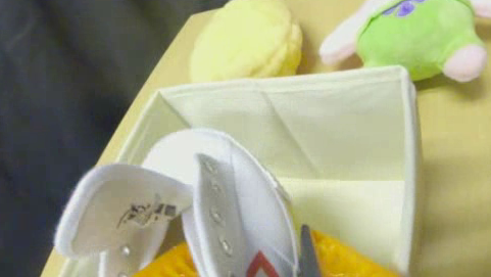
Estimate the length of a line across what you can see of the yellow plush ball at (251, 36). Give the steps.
True span ≈ 14.7 cm
Endpoints: (193, 40), (302, 33)
Span in the image = √((302 − 193)² + (40 − 33)²) = 109 px
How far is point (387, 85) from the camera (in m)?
0.185
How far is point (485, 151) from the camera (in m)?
0.283
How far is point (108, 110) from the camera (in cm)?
82.4
